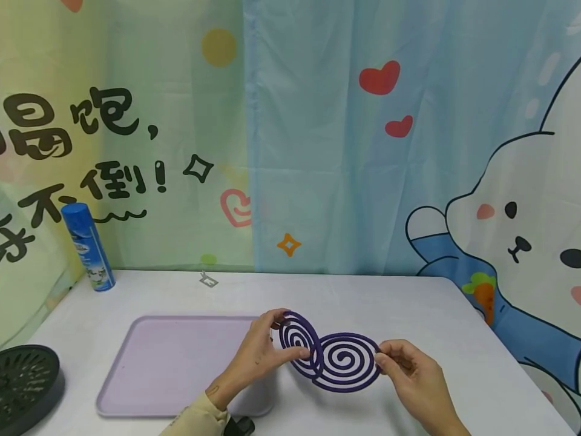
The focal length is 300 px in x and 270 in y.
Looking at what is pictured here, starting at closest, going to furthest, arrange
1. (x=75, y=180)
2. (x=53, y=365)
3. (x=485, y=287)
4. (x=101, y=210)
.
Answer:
(x=53, y=365) → (x=75, y=180) → (x=101, y=210) → (x=485, y=287)

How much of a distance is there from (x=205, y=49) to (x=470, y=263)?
78.3cm

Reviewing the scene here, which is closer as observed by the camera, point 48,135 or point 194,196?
point 48,135

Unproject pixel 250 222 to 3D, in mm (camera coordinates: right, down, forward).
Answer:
(-102, 12, 747)

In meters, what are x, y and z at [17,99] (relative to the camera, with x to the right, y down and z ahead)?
(-0.457, -0.221, 0.463)

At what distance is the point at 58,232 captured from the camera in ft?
1.999

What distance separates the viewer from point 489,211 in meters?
0.696

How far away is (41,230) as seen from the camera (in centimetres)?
56.9

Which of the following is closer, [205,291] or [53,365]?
[53,365]

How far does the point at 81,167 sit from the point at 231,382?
1.807ft

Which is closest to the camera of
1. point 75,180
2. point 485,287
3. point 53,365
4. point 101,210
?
point 53,365

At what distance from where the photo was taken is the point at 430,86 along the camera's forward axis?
0.609m

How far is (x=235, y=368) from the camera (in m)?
0.423

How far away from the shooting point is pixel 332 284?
770mm

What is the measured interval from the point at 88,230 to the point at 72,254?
0.413 ft

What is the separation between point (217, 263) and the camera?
2.658 ft

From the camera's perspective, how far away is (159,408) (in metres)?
0.527

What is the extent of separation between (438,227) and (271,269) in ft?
1.427

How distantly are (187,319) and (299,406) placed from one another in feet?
0.954

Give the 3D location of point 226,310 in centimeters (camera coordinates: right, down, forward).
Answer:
(-14.8, 23.7, 67.5)

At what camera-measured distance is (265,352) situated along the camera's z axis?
0.455 m

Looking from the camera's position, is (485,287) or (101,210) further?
(485,287)

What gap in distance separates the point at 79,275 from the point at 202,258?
0.306 m
